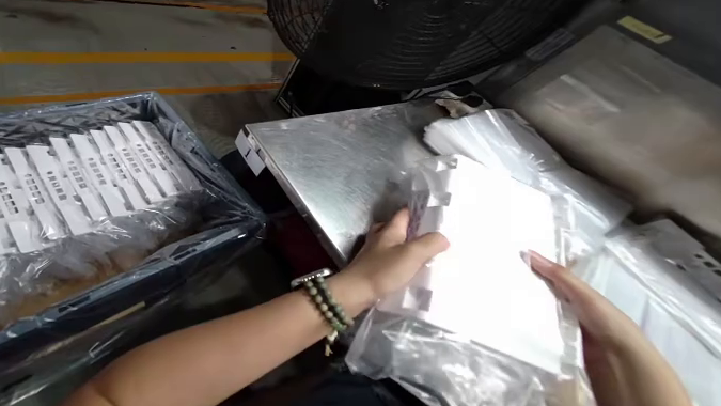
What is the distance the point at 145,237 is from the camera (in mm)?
550

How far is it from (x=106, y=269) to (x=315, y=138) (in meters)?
0.48

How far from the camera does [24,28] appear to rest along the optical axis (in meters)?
1.07

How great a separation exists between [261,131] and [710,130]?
113.5cm

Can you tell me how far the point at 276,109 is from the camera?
153.0 cm

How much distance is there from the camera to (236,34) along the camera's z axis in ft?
5.29

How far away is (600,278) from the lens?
545 millimetres

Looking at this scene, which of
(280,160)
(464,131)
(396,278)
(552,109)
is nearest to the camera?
(396,278)

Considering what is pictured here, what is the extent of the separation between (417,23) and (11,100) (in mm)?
1360

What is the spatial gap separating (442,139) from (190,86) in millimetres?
1396

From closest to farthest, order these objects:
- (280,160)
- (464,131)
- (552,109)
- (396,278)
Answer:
(396,278), (280,160), (464,131), (552,109)

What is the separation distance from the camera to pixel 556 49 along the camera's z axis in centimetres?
58.6

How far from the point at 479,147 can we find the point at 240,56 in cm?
147.9

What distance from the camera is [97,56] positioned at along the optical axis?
3.525 feet

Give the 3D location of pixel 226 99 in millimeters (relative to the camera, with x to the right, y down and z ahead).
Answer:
(-676, -687, 1527)

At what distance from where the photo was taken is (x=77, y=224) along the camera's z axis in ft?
1.48

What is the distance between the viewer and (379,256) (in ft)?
1.02

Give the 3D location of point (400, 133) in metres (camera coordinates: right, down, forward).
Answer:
(0.070, -0.162, 0.588)

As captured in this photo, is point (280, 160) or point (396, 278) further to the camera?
point (280, 160)

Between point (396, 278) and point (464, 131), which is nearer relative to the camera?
point (396, 278)

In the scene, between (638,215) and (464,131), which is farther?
(638,215)

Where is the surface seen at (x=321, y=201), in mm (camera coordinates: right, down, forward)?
(-49, -4, 424)

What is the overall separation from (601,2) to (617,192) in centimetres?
41.1
